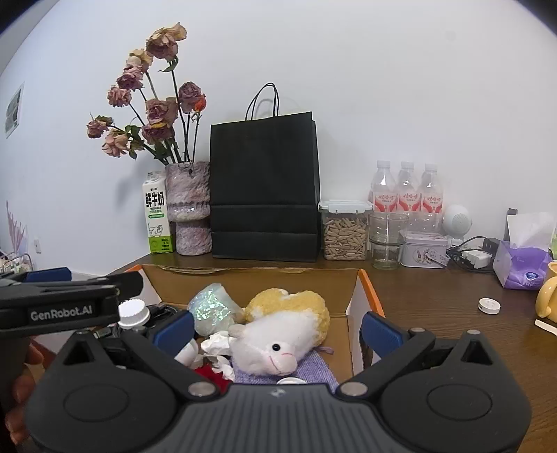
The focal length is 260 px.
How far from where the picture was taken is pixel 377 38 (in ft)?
1.592

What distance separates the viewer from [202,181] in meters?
0.617

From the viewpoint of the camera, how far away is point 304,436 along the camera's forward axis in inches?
1.61

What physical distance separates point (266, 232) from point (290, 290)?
0.272m

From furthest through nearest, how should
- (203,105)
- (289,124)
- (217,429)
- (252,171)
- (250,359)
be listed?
(252,171), (289,124), (203,105), (250,359), (217,429)

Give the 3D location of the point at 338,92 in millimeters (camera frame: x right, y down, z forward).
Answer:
(153, -410, 566)

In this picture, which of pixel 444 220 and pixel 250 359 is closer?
pixel 250 359

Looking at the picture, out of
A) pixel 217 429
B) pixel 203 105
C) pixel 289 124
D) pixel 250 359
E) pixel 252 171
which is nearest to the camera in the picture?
pixel 217 429

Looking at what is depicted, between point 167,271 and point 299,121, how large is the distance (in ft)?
1.318

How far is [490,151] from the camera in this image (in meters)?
0.497

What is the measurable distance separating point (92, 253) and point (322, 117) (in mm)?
1067

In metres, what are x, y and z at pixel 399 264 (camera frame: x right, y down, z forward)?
(0.262, 0.028, 0.522)

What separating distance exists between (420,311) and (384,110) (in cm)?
49.9

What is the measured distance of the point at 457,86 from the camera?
1.541 ft

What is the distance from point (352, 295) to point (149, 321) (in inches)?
10.25

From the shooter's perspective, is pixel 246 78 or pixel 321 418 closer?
pixel 321 418

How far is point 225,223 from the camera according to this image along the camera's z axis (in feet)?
2.026

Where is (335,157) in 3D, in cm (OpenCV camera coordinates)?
(14.4, -24.0, 62.1)

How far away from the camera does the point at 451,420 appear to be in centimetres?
3.7

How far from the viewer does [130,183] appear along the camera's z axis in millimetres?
786

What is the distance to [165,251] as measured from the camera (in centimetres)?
70.3

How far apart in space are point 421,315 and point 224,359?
0.915ft

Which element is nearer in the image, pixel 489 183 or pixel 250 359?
pixel 250 359
